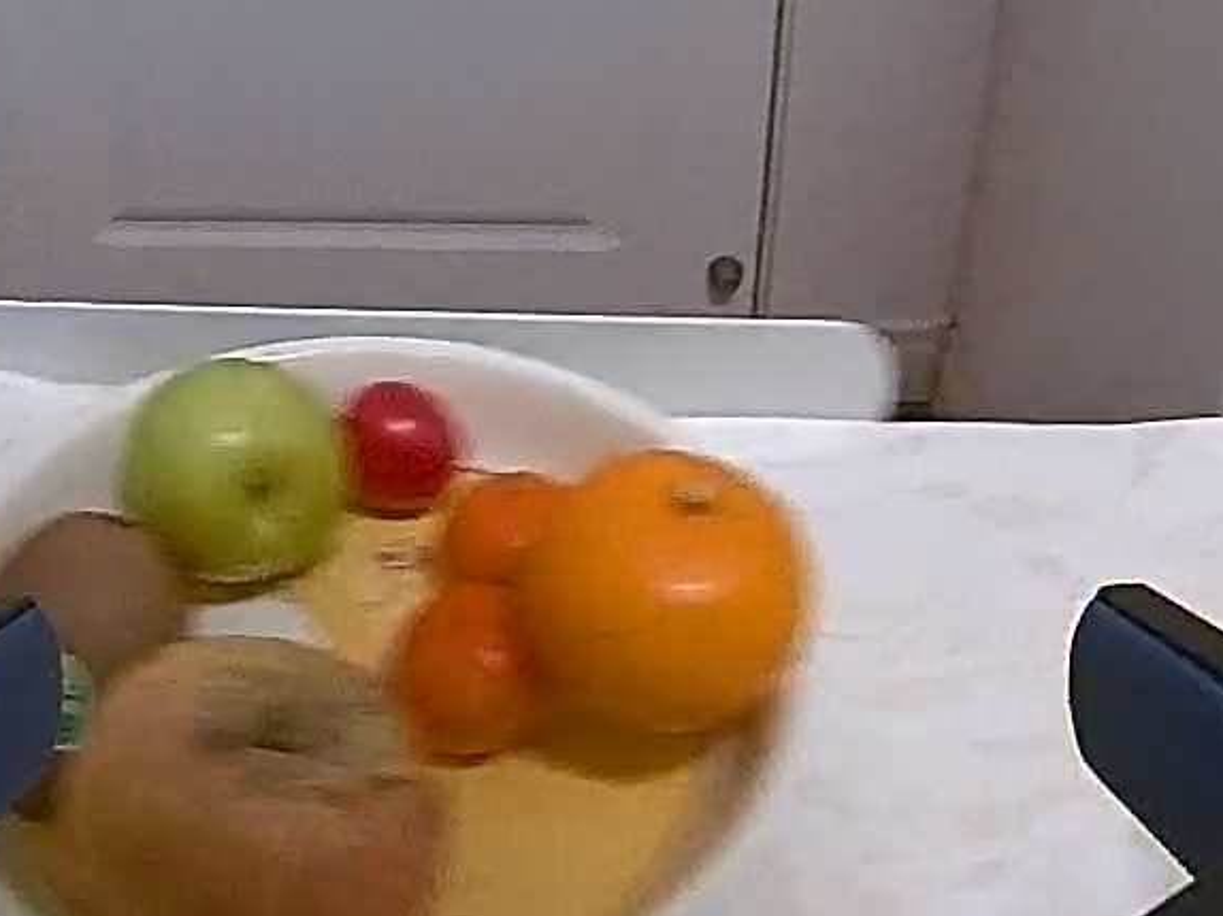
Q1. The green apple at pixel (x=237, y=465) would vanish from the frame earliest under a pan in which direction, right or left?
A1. Right

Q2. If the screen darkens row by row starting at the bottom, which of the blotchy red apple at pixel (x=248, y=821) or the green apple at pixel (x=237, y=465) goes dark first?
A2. The blotchy red apple

